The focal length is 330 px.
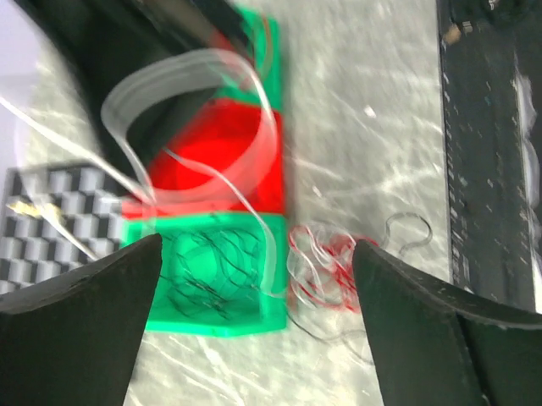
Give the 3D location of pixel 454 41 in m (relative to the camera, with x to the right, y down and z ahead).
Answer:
(0.194, -0.173, 0.345)

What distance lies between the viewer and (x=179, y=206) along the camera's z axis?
14.05 inches

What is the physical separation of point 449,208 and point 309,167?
152 mm

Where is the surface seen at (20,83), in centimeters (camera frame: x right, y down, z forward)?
(-47.1, -23.1, 62.0)

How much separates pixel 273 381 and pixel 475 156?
315 mm

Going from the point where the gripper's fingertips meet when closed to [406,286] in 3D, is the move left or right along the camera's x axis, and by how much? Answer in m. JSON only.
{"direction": "right", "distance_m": 0.043}

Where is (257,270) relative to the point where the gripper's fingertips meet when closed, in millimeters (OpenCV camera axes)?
(-8, 58, 237)

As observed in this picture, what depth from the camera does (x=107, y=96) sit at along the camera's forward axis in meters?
0.131

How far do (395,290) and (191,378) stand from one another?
38.4 cm

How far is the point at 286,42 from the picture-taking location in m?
0.427

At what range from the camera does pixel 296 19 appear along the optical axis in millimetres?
427

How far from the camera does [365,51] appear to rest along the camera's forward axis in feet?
1.258

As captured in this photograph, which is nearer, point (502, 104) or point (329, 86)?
point (502, 104)

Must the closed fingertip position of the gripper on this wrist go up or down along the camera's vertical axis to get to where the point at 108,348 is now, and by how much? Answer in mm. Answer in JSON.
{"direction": "down", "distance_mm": 26}

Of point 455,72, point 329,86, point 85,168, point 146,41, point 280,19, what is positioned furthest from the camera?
point 85,168

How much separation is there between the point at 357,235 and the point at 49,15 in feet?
1.029

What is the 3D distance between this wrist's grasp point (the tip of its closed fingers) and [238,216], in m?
0.187

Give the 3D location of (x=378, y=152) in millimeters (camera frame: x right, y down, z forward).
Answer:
(118, -57, 359)

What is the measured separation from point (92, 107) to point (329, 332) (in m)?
0.310

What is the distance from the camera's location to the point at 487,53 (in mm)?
330

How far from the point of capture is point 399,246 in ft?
1.104

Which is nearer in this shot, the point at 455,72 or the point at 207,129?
the point at 455,72

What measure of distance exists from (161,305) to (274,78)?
310 millimetres

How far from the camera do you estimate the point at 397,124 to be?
0.356 metres

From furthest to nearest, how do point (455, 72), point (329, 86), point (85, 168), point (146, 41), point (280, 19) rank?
point (85, 168) → point (280, 19) → point (329, 86) → point (455, 72) → point (146, 41)

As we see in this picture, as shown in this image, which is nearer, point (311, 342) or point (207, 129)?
point (311, 342)

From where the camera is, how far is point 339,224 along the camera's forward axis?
36.4 cm
